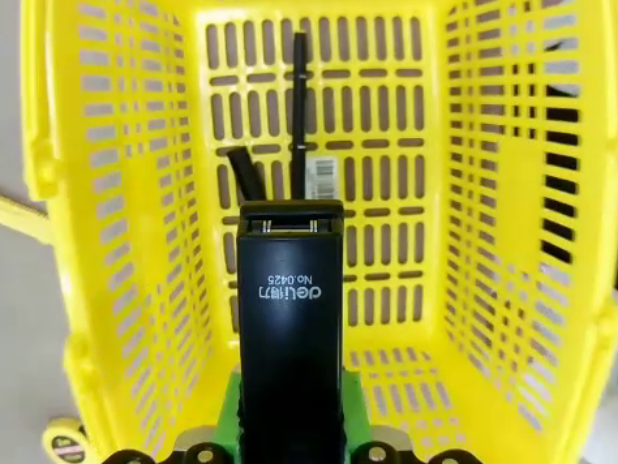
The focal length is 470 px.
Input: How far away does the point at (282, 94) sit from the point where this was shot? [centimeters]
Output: The point at (282, 94) appears at a camera distance of 34.1cm.
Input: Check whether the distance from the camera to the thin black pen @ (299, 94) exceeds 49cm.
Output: No
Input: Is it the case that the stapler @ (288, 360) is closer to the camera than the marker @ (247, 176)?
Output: Yes
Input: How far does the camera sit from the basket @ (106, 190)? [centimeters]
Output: The basket @ (106, 190) sits 20.9cm from the camera.
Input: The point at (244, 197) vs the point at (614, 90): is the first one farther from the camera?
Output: Yes
